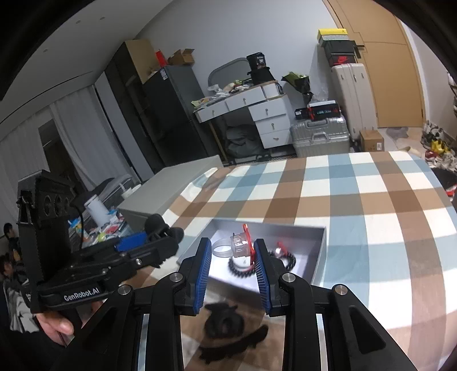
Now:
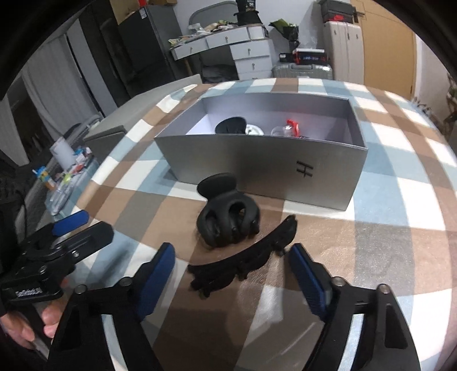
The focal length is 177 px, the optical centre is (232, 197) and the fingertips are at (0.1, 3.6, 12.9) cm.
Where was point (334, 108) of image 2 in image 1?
[313, 235]
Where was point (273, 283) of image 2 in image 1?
[247, 361]
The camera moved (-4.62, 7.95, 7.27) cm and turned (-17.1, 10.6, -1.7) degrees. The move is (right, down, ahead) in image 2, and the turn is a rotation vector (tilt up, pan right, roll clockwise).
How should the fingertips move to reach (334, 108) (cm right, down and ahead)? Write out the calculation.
Same point in image 1: (313, 235)
Lens distortion: too large to triangulate
Depth ≈ 14.6 cm
Right of the camera ≈ 10.8 cm
Down from the camera ≈ -9.4 cm
From the fingertips = (right, down, depth) − fingertips = (10.8, -9.4, 14.6) − (0.1, 3.6, 12.9) = (10.7, -13.0, 1.7) cm
Between the fingers? no
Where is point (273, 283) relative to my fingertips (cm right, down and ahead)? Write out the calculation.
Same point in image 1: (247, 361)
Lens distortion: large, but it has little effect on this depth
With the camera's turn undone = (247, 361) rotated by (17.1, -10.6, 1.7) degrees = (211, 282)
Shift in x = 211 − 273 = -62 px
Pixels from centre = 211 − 232 = -21 px
Depth = (focal length × move right − pixels from centre × move ahead) / shift = (177 × (-4.62) − (-21) × 7.27) / (-62) = (-817.74 − (-152.67)) / (-62) = -665.07 / (-62) = 10.7 cm
Right of the camera ≈ 2.8 cm
Down from the camera ≈ 5.8 cm
From the fingertips = (right, down, depth) − fingertips = (2.8, 5.8, 10.7) − (0.1, 3.6, 12.9) = (2.7, 2.2, -2.2) cm
Between the fingers? maybe
